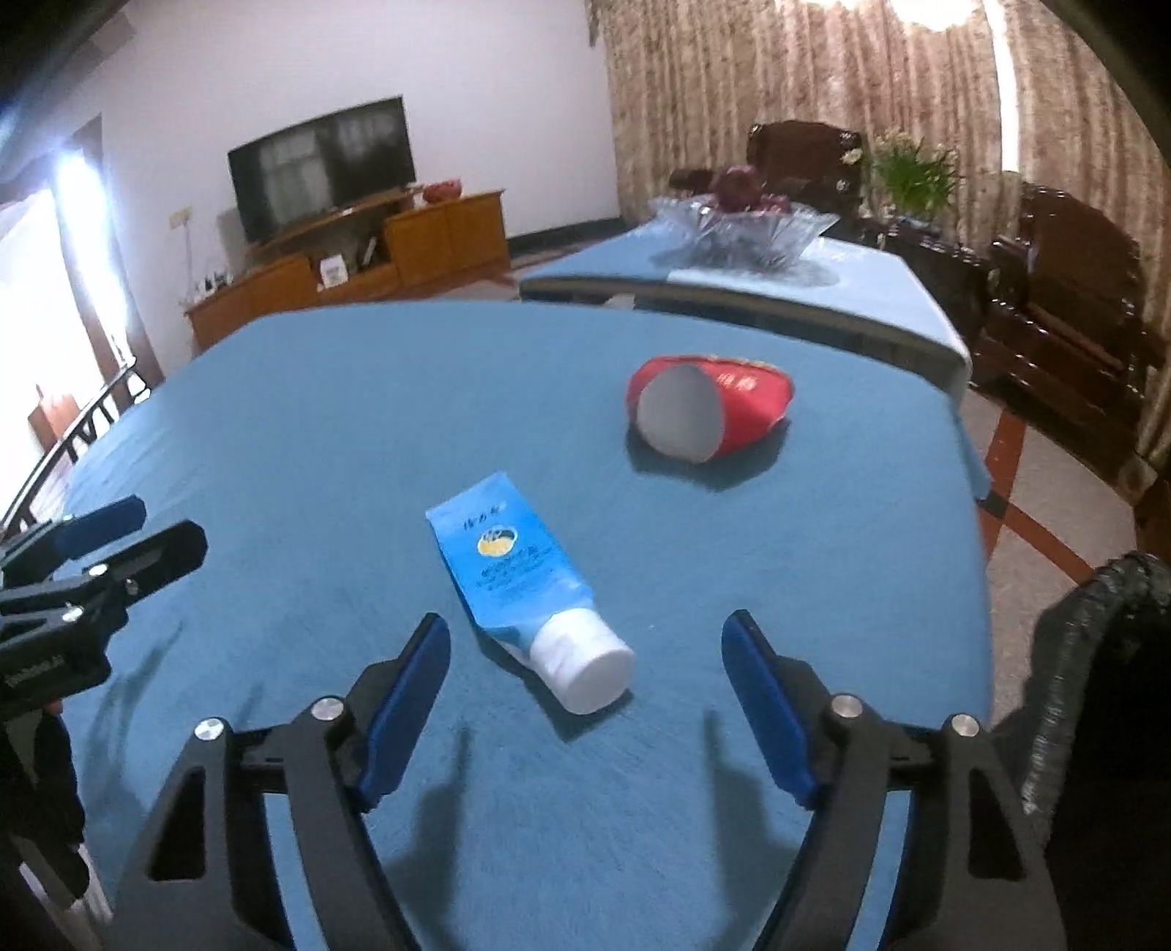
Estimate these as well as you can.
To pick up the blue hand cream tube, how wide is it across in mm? 40 millimetres
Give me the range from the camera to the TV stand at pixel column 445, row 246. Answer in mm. 2402 millimetres
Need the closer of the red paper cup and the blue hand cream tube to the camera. the blue hand cream tube
